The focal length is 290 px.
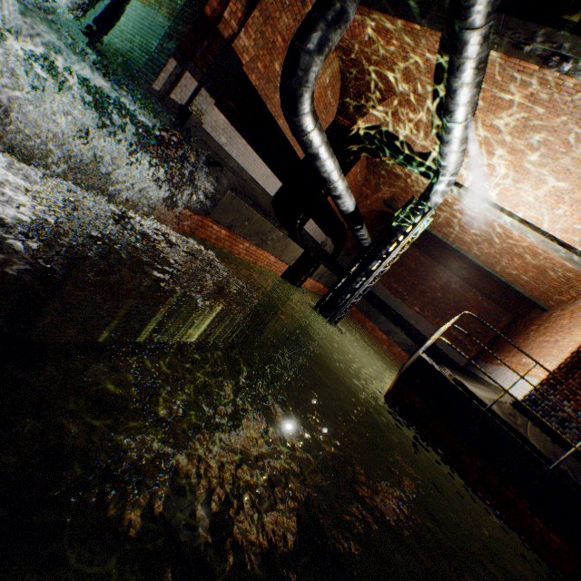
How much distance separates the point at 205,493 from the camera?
19.5 feet

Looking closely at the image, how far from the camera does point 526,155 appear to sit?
6.38 m

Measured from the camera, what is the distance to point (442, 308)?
17.0 metres

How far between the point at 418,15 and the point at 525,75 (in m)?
2.03

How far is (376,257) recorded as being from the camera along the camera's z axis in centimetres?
895

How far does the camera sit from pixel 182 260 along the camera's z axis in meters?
6.34

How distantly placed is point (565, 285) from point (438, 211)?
16.2ft

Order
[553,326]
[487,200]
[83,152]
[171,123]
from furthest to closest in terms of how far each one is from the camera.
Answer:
[553,326]
[487,200]
[171,123]
[83,152]

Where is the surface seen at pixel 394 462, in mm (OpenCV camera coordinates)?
(2145, 3551, 5996)

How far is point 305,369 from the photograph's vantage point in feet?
52.2

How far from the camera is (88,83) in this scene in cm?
536

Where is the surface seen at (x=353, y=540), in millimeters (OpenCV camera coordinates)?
(1318, 5223, 6066)

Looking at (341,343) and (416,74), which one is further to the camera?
(341,343)

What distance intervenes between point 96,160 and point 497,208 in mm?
9351

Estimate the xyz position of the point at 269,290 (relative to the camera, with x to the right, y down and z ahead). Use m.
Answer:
(-0.74, -0.02, 10.03)

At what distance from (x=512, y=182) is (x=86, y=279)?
9.65 metres

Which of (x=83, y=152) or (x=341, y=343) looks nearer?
(x=83, y=152)

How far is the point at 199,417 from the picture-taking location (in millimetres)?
7691

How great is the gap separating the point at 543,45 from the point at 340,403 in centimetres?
1421

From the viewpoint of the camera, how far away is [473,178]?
8.02 meters

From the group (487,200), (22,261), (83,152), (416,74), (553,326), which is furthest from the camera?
(553,326)

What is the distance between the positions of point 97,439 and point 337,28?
822 cm

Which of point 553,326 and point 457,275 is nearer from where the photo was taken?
point 553,326
